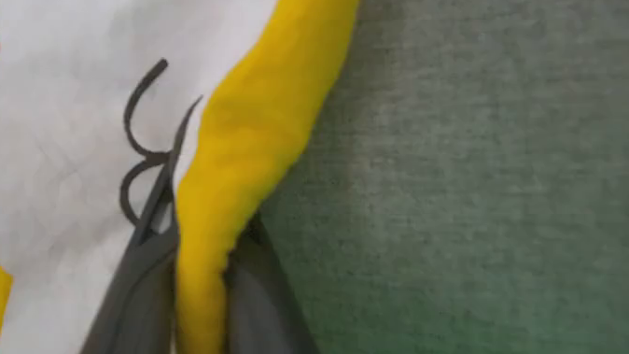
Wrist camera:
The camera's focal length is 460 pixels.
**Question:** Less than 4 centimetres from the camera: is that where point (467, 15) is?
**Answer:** No

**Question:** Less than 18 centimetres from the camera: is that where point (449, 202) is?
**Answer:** Yes

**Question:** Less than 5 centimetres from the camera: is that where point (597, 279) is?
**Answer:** No

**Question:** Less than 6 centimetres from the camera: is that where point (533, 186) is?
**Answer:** No

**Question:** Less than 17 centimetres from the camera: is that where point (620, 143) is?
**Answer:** Yes

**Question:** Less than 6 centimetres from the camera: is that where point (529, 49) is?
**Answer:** No

